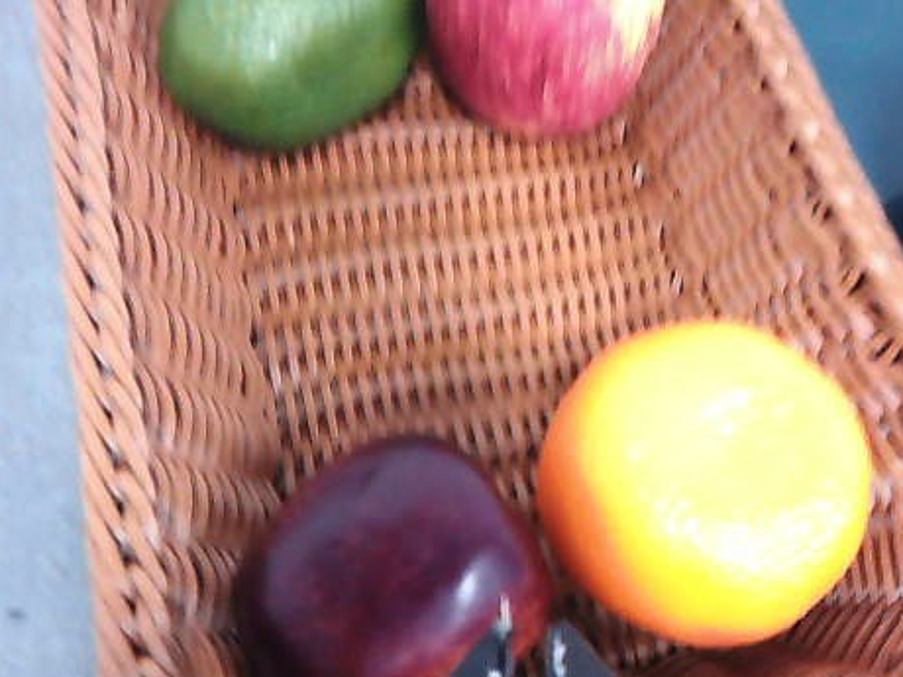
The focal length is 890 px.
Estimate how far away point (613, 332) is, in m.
0.274
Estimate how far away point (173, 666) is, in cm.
17.0
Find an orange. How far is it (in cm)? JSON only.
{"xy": [705, 469], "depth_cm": 19.1}
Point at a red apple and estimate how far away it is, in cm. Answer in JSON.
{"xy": [383, 568], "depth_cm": 17.4}
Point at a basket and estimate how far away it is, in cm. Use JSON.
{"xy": [419, 273], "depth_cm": 27.3}
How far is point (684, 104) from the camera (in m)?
0.280
